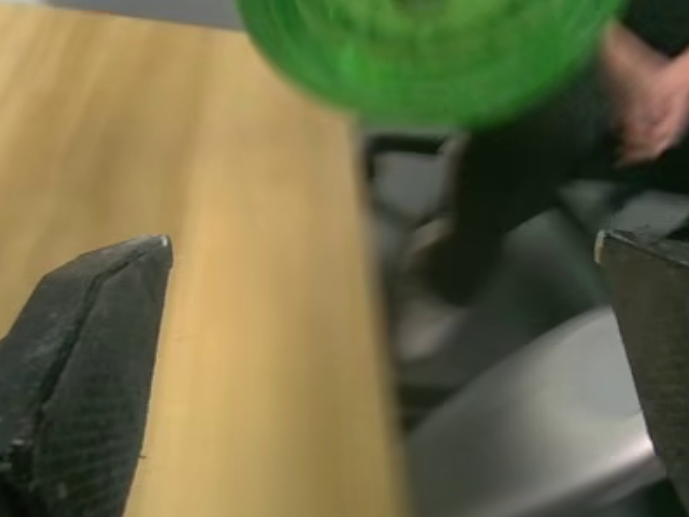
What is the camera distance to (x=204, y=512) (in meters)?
0.266

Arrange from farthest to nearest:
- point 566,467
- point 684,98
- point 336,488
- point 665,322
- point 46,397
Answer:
1. point 684,98
2. point 566,467
3. point 336,488
4. point 665,322
5. point 46,397

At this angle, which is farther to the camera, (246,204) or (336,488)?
(246,204)

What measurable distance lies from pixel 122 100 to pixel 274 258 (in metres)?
0.167

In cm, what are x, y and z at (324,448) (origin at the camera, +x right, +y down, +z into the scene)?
(-0.9, 7.9, 29.4)

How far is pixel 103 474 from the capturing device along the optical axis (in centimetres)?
7.5

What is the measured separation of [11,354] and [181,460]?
0.225 m

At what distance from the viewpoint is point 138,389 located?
8.8cm

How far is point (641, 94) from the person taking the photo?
0.838 metres

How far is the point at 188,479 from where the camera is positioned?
0.895 ft

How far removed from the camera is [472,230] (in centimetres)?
93.1

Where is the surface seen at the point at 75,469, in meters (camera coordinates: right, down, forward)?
(-0.026, 0.021, 0.068)

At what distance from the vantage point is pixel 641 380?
0.094m

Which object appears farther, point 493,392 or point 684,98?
point 684,98

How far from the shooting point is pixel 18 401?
0.202 feet

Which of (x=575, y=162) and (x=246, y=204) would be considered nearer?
(x=246, y=204)

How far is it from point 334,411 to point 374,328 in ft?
0.167

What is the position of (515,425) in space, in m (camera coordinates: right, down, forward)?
(0.094, 0.091, 0.387)

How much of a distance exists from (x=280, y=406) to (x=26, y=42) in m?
0.335

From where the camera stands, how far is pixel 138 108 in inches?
16.99

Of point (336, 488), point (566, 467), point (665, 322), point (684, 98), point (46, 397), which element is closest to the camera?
point (46, 397)

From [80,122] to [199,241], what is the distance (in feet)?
0.410

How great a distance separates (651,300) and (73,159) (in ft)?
1.182
